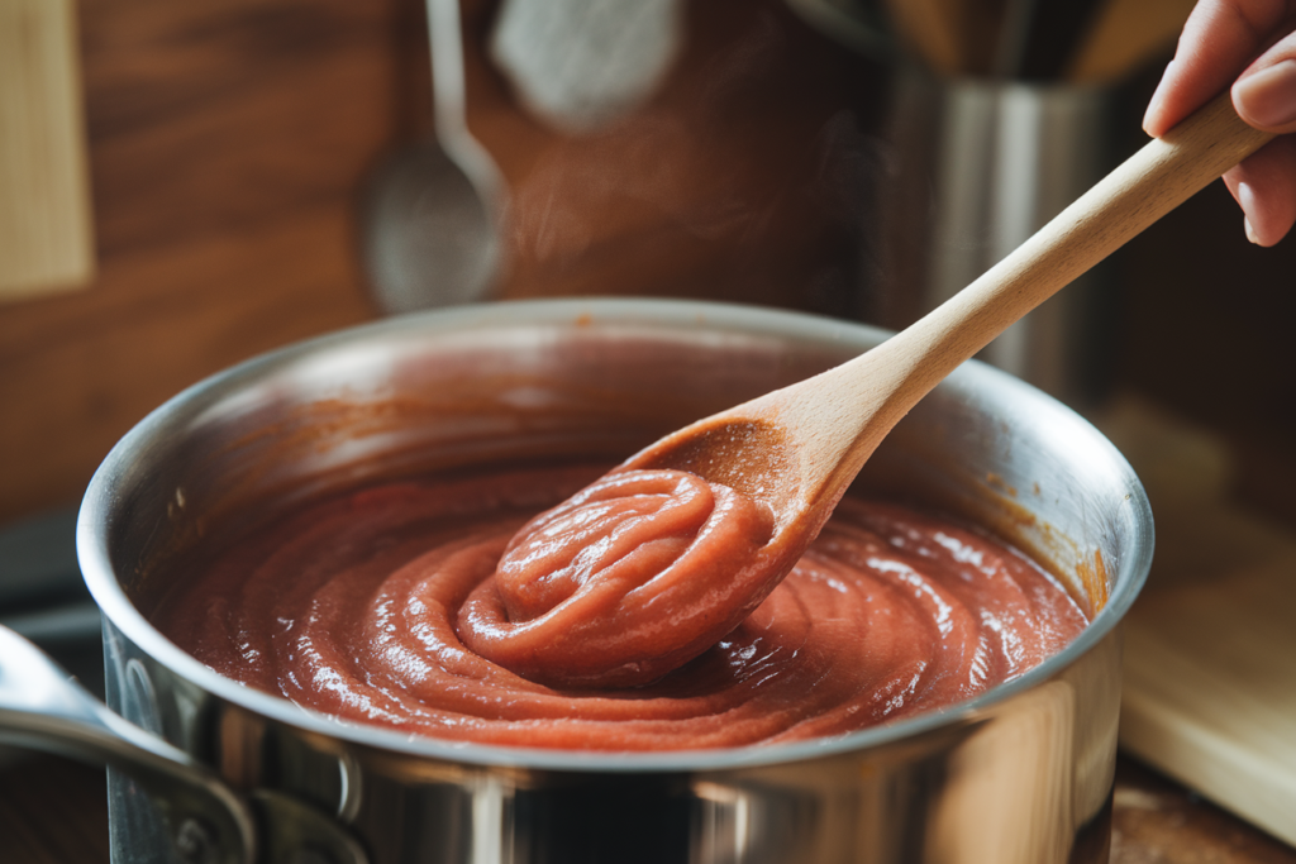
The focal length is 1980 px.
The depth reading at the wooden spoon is 15.4 inches.
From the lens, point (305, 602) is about 16.3 inches away.
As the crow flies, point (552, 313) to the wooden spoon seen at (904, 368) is 4.0 inches.
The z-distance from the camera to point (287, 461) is 17.6 inches.
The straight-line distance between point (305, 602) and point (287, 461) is 1.8 inches.
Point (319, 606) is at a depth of 16.1 inches.
